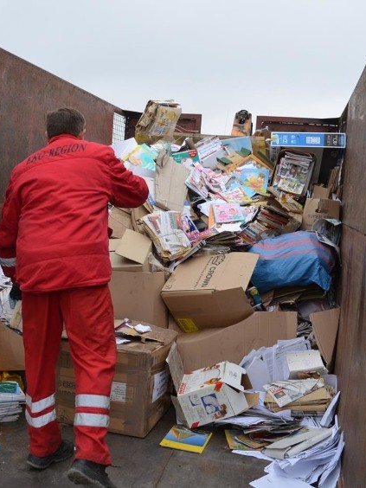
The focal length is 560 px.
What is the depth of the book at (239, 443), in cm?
300.8
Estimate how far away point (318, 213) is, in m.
4.20
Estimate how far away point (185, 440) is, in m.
3.05
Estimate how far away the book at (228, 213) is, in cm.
452.0
